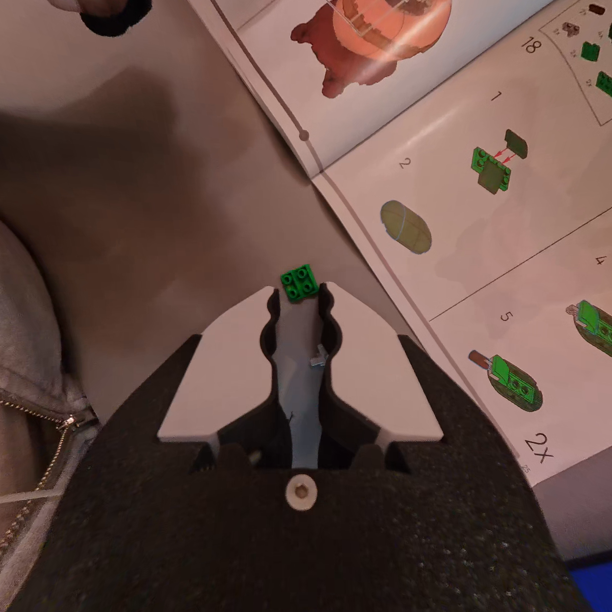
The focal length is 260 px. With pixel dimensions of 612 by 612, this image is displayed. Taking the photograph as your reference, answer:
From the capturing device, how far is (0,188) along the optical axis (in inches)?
6.64

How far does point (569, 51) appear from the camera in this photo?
0.127 meters

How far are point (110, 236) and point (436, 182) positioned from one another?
188 mm

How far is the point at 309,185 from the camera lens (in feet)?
0.481

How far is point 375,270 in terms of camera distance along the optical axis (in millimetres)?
142

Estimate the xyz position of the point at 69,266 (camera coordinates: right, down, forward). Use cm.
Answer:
(-14.7, -2.4, 16.4)

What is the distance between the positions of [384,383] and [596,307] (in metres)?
0.133

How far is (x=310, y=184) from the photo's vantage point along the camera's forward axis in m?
0.147

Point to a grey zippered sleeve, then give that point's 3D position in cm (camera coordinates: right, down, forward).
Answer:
(19, 335), at (-13.2, 1.4, 12.1)

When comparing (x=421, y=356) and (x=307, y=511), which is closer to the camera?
(x=307, y=511)

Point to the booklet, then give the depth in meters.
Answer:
[466,233], 0.137 meters

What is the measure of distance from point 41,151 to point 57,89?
3.9 cm

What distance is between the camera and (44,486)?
0.118 m

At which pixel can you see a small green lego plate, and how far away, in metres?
(299,283), 0.144 metres

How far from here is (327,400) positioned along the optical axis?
0.240ft

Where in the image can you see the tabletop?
[159,198]

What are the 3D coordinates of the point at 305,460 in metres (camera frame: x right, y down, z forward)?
(0.000, 0.087, 0.149)

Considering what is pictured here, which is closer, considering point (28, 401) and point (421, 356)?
point (421, 356)

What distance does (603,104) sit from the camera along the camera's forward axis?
0.420 ft

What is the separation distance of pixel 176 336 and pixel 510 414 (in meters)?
0.187

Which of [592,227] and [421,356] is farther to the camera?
[592,227]
